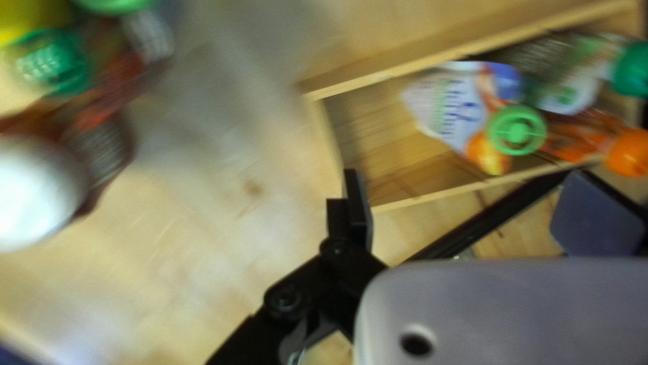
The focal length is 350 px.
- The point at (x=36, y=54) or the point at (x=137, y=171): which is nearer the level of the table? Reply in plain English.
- The one that's lower is the point at (x=137, y=171).
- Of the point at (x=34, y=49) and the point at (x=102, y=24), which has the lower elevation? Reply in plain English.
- The one that's lower is the point at (x=102, y=24).
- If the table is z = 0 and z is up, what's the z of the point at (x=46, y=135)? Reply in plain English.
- Measured up from the table, the point at (x=46, y=135) is at 119 mm.
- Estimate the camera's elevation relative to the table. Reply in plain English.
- The lens's height over the table is 333 mm.
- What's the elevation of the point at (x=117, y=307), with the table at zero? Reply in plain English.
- The point at (x=117, y=307) is 0 mm above the table.
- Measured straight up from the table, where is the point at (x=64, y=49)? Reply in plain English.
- Measured up from the table, the point at (x=64, y=49) is at 146 mm.
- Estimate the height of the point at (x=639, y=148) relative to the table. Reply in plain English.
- Measured up from the table, the point at (x=639, y=148) is at 167 mm.
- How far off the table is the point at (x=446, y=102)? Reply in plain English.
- The point at (x=446, y=102) is 75 mm above the table.
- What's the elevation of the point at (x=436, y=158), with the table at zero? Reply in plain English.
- Measured up from the table, the point at (x=436, y=158) is at 16 mm.
